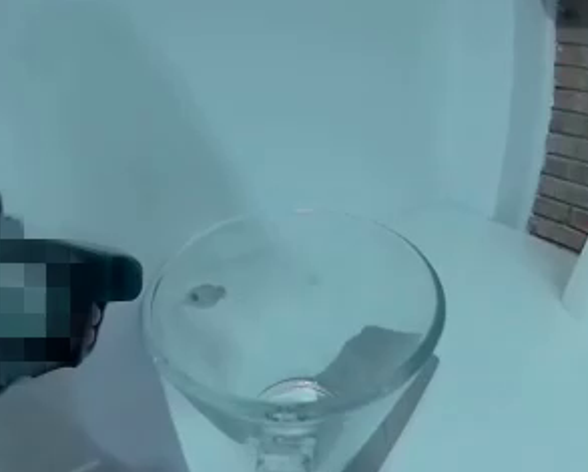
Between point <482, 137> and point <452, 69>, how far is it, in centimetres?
About 17.3cm.
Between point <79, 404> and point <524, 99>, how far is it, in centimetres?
About 111.6cm.
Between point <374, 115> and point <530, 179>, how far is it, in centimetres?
About 47.2cm.
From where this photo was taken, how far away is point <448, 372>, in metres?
About 0.284m.
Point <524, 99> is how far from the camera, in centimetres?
About 59.2cm.
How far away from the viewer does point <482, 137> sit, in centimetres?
About 64.2cm.
